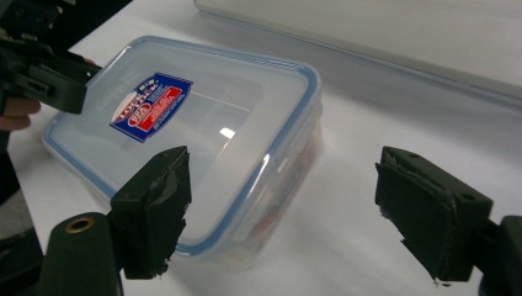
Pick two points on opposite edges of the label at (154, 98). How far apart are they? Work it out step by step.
Physical size ≈ 5.0 cm
Edge pixels: (125, 133), (174, 76)
Size in pixels = √((174 - 125)² + (133 - 76)²) = 75 px
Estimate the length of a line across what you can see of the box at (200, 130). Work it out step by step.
Physical size ≈ 18.1 cm
Edge pixels: (108, 65), (292, 194)
Size in pixels = √((292 - 108)² + (194 - 65)²) = 225 px
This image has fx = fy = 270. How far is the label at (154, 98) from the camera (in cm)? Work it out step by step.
Depth = focal length · physical size / size in pixels = 270 · 5.0 / 75 = 18.0 cm
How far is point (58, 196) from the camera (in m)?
0.263
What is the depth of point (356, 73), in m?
0.232
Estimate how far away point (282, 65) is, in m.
0.160
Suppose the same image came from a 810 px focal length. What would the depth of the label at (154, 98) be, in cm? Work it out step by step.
Depth = focal length · physical size / size in pixels = 810 · 5.0 / 75 = 54.0 cm
